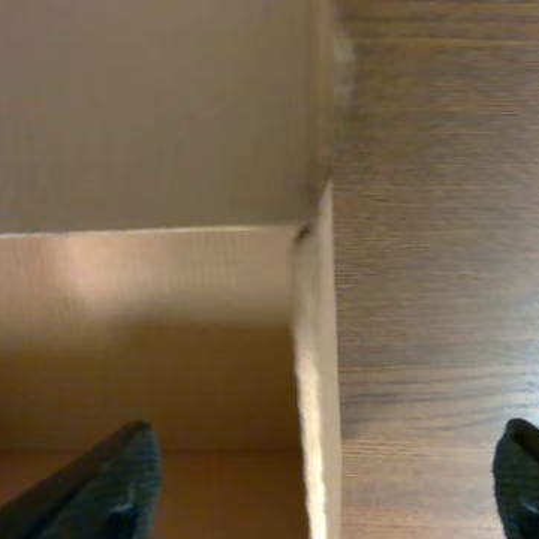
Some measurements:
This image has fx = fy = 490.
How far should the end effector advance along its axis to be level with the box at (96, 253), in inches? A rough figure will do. roughly 5 inches
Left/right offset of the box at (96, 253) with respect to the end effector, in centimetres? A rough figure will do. left 11 centimetres
